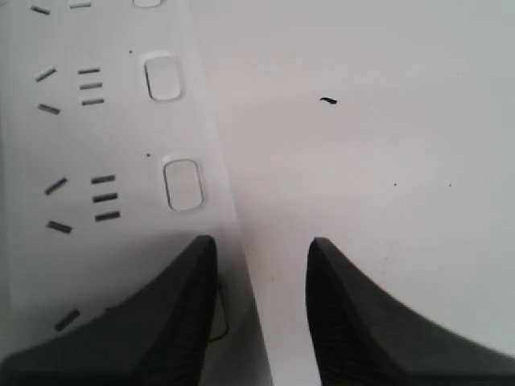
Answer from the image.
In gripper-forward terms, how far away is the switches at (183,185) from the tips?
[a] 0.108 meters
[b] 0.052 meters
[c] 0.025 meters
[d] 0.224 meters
c
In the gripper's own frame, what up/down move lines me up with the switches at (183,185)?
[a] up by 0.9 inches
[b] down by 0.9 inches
a
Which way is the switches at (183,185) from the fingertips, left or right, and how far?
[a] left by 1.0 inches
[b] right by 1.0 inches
a
